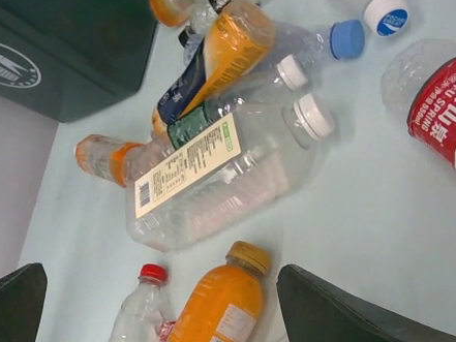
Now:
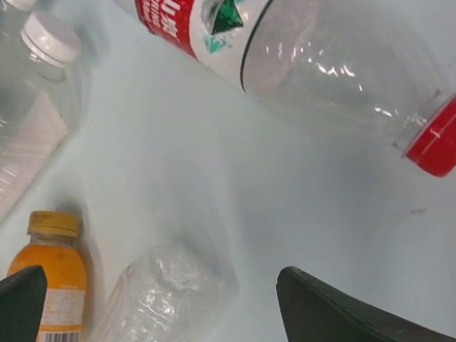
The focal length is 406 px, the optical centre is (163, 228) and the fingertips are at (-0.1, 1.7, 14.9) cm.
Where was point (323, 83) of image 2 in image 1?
out of view
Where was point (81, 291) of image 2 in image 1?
[253, 320]
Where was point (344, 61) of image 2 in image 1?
out of view
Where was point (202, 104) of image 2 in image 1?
[432, 203]
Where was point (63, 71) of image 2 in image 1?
[311, 142]
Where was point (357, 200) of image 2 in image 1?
out of view
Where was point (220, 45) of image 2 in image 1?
out of view
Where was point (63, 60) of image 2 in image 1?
[318, 133]
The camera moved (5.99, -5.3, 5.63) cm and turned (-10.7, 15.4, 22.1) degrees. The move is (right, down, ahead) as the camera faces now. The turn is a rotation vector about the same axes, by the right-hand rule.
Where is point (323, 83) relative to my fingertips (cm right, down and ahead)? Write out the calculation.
Match in image 1: out of view, so can't triangulate
Estimated depth ≈ 18.6 cm
Right of the camera = (x − centre x) × depth ÷ focal length = (323 − 163) × 18.6 ÷ 406 = 7.3 cm
Down from the camera = (y − centre y) × depth ÷ focal length = (83 − 228) × 18.6 ÷ 406 = -6.6 cm
Offset = (right, down, depth) − fingertips = (7.3, -6.6, 18.6) − (-0.1, 1.7, 14.9) = (7.4, -8.3, 3.7) cm
Would the fingertips close on that exact spot? no
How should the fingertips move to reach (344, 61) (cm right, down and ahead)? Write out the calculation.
Match in image 1: out of view, so can't triangulate
Estimated depth ≈ 17.5 cm
Right of the camera = (x − centre x) × depth ÷ focal length = (344 − 163) × 17.5 ÷ 406 = 7.8 cm
Down from the camera = (y − centre y) × depth ÷ focal length = (61 − 228) × 17.5 ÷ 406 = -7.2 cm
Offset = (right, down, depth) − fingertips = (7.8, -7.2, 17.5) − (-0.1, 1.7, 14.9) = (7.9, -8.9, 2.6) cm
Would the fingertips close on that exact spot? no
